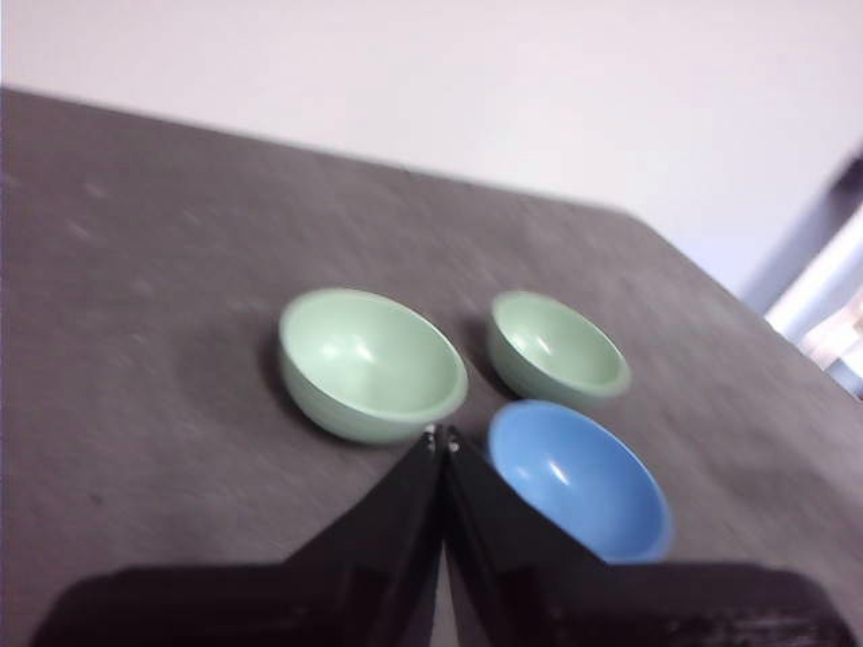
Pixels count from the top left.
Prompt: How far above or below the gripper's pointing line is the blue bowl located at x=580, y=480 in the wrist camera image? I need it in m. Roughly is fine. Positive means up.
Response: -0.21

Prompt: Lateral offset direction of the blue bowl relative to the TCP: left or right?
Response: right

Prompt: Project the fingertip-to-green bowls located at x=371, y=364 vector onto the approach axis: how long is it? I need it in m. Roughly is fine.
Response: 0.34

